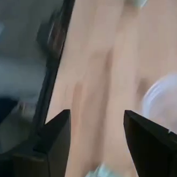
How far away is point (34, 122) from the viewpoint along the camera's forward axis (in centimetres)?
28.2

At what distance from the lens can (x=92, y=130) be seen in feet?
0.842

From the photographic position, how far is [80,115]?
27.1 centimetres

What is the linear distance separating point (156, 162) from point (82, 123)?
200 millimetres

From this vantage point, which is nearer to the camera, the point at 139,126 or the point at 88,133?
the point at 139,126

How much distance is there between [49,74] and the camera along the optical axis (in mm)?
317

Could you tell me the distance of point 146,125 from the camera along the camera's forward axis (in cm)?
8.1

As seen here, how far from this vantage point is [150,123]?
0.084 m

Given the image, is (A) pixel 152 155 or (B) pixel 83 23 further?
(B) pixel 83 23

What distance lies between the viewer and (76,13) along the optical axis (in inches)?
14.82

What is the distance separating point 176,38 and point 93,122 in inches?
7.76

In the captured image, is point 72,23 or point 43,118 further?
point 72,23

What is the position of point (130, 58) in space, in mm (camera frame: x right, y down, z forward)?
(71, -50, 296)

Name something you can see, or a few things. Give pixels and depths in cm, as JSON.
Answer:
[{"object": "packet", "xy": [100, 174], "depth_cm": 22.8}]

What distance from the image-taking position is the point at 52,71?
0.318 metres

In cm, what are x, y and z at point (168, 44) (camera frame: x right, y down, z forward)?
(13.3, -7.4, 29.3)

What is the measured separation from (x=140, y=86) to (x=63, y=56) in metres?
0.154
